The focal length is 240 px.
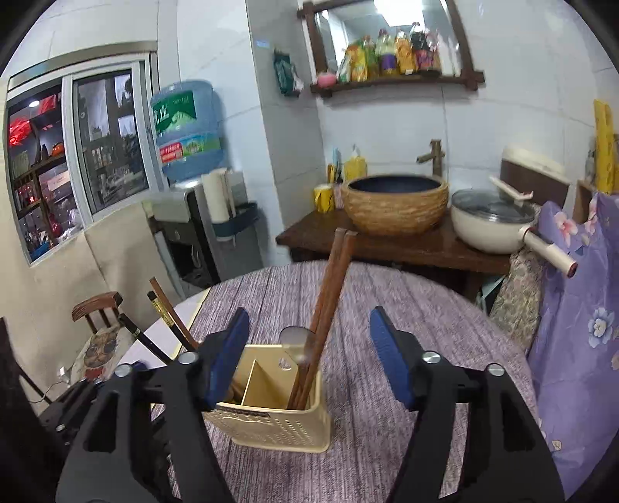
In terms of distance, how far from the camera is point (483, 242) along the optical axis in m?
0.509

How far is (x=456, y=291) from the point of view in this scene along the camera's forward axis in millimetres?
662

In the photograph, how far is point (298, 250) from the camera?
3.053ft

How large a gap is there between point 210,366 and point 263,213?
897mm

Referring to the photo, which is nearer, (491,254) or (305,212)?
(491,254)

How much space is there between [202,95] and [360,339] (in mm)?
912

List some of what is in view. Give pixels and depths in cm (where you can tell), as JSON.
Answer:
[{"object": "purple-grey cloth", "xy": [387, 302]}, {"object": "woven basin", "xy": [395, 205], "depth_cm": 62.9}, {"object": "brown chopsticks", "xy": [329, 290], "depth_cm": 19.3}, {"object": "holder", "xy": [279, 418], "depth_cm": 15.7}, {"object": "lidded white pot", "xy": [491, 221], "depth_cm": 46.6}]

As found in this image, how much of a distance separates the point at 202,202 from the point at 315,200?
48.8 centimetres

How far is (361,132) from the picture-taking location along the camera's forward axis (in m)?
0.967

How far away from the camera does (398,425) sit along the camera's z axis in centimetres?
23.3

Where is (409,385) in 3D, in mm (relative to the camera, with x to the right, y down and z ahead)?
(34, 47, 68)

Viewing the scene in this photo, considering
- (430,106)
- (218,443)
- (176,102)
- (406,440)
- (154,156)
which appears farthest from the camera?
(154,156)

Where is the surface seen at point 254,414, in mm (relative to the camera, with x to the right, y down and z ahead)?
(-46, 137, 159)

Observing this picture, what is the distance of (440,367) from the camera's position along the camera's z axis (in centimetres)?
6.9

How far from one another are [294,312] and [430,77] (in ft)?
3.028

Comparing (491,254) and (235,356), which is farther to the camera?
(491,254)

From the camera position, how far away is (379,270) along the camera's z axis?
22.43 inches

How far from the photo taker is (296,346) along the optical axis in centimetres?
18.8
